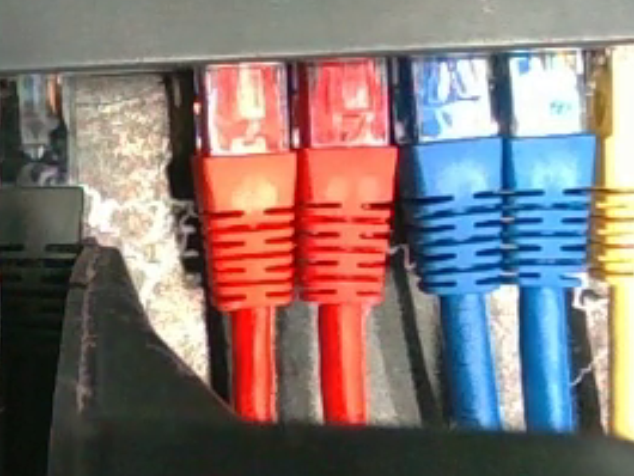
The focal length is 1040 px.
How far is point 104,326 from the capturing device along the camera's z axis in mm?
106

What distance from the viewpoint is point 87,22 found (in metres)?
0.125

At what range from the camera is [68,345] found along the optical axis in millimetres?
101

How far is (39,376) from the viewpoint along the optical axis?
0.116 m

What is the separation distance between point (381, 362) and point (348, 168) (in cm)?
3.5

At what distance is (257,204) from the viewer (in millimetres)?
143

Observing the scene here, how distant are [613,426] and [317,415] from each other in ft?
0.147

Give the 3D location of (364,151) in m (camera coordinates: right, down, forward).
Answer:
(0.006, -0.012, 0.146)

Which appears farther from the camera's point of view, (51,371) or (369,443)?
(51,371)

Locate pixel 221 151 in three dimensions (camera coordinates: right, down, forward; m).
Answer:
(-0.013, -0.012, 0.141)

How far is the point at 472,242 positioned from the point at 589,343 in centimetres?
3.3

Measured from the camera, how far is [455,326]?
158mm

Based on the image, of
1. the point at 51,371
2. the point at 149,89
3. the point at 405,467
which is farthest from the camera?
the point at 149,89

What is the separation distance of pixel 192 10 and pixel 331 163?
0.030 meters

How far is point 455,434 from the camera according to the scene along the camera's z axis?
3.6 centimetres

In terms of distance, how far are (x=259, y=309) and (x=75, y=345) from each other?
5.0 centimetres

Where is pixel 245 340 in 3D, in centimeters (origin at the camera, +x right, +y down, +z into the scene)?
(-1.1, 1.4, 14.9)

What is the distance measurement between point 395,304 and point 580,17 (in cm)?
5.0

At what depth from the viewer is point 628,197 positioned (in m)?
0.161

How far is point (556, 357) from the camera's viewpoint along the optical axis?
0.524 feet

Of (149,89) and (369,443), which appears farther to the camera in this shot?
(149,89)

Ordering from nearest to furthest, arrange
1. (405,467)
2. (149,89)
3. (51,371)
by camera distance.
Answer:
1. (405,467)
2. (51,371)
3. (149,89)

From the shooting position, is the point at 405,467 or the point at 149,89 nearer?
the point at 405,467
